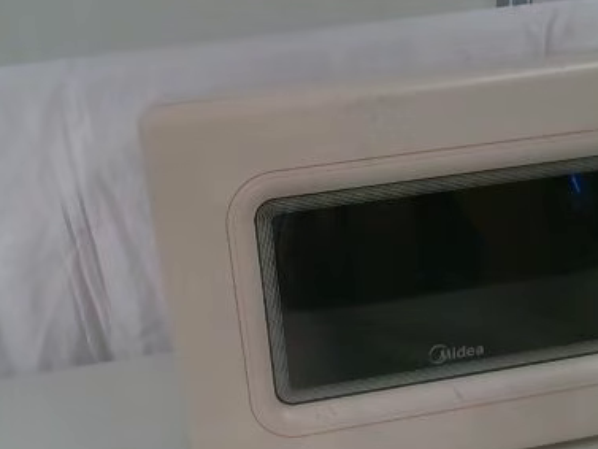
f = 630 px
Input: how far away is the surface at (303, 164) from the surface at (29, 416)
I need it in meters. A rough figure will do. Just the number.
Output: 0.38
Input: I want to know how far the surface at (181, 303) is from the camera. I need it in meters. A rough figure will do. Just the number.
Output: 0.33
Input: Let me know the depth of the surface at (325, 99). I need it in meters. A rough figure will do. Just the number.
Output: 0.33
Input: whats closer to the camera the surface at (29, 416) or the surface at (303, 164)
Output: surface at (303, 164)
